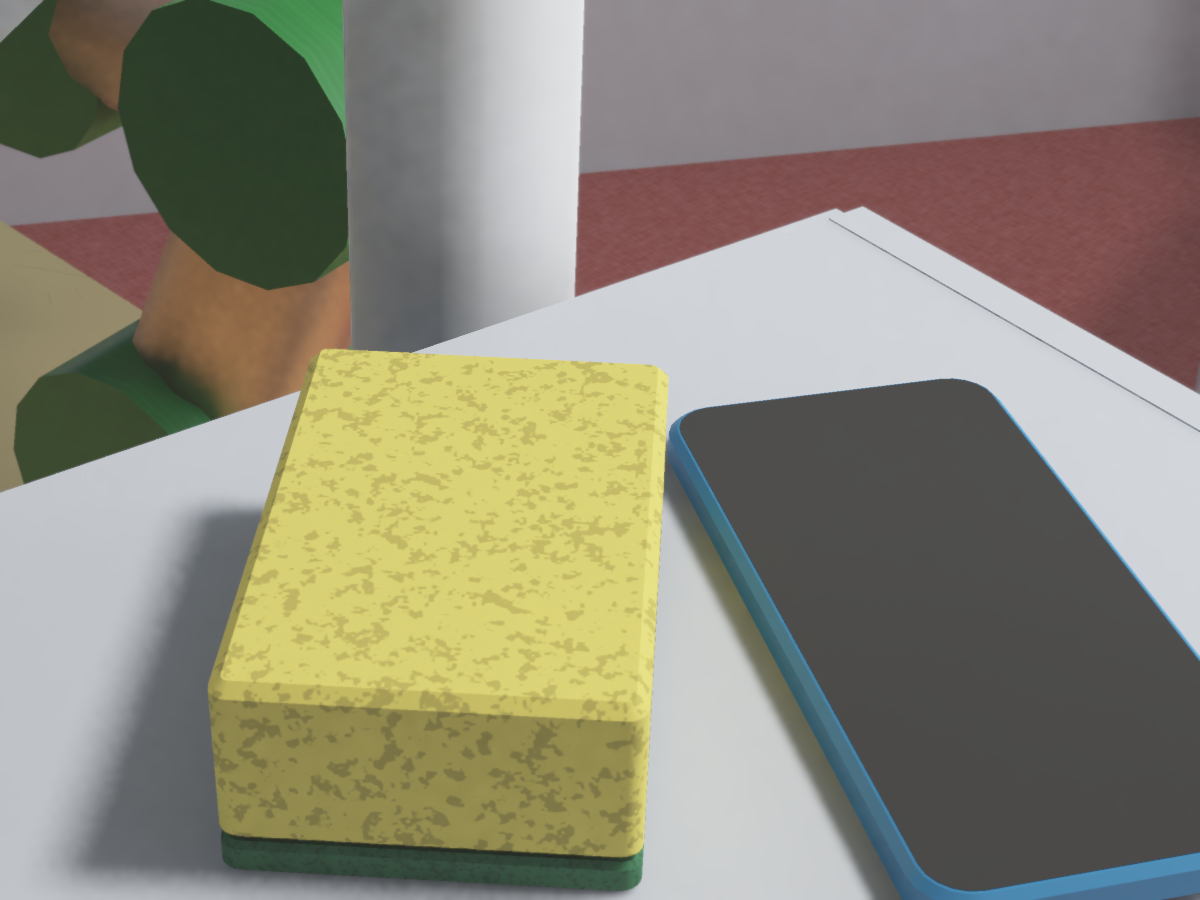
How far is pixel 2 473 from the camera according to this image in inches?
39.84

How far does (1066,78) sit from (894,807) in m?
3.085

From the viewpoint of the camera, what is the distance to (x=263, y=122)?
2.309 feet

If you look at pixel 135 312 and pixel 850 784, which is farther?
pixel 135 312

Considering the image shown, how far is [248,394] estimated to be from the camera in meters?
0.805

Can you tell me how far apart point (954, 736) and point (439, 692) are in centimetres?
9.0

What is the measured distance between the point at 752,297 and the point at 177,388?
1.154 feet

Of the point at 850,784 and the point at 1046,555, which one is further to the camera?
the point at 1046,555

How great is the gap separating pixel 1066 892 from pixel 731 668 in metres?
0.077

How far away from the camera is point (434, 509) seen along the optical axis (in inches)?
14.66

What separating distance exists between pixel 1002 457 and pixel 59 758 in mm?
186

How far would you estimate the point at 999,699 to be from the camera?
38.0 centimetres

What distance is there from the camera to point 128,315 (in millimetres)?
1132

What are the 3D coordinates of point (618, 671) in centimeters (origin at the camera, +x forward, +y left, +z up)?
(33.8, -0.3, -3.3)

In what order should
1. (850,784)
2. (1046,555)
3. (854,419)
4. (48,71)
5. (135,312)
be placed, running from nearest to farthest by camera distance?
(850,784) < (1046,555) < (854,419) < (48,71) < (135,312)

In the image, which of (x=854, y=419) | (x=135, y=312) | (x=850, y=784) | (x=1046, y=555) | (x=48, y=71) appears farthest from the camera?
(x=135, y=312)

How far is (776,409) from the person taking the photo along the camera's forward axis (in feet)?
1.491

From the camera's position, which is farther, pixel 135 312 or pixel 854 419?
pixel 135 312

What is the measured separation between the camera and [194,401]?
31.92 inches

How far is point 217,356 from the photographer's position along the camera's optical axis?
0.794 metres

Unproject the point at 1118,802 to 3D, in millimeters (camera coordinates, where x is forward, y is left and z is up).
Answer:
(359, -81, -55)

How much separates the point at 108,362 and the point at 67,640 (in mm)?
431

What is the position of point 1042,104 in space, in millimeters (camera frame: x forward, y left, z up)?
(3331, -643, 502)
